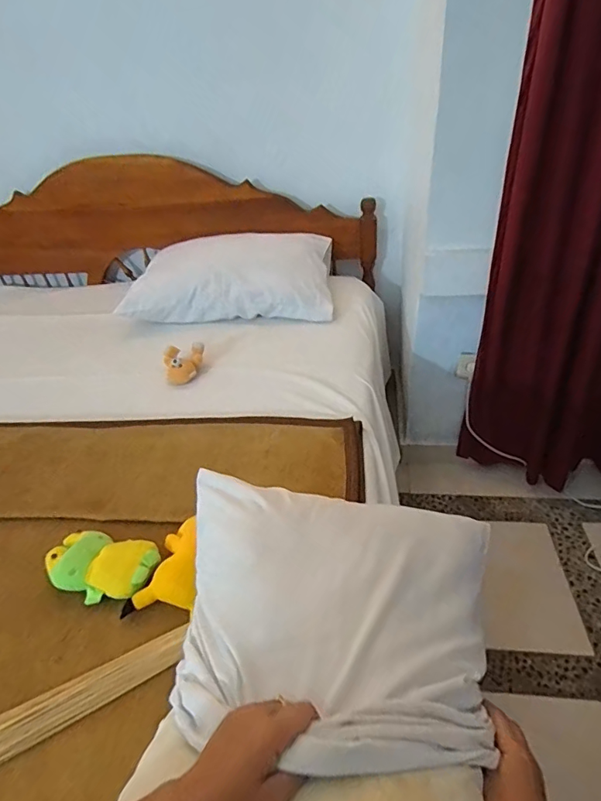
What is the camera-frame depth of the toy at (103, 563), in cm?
78.4
